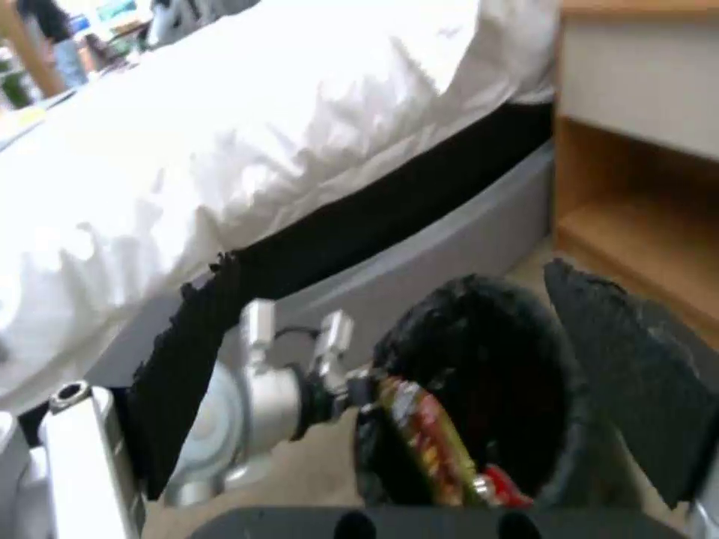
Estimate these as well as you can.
> the depth at the wrapper @ [427, 442]?
A) 725 mm
B) 1300 mm
C) 404 mm
C
> Based on this photo, what's the distance between the wrapper @ [427, 442] and pixel [484, 263]?
A) 550 mm
B) 303 mm
A
> Checking: how far is the bed @ [262, 135] from my camera right now?
A) 622 mm
B) 1054 mm
C) 1787 mm
D) 3029 mm
A
> How far away from the viewer does pixel [189, 89] sit?
A) 910 mm
B) 619 mm
B
> What's the z-distance of pixel [267, 92] from the camera?
A) 1864 mm
B) 3225 mm
C) 623 mm
D) 1078 mm
C
> Estimate how far from the lens pixel [80, 136] is.
A) 346 mm
B) 616 mm
C) 194 mm
B
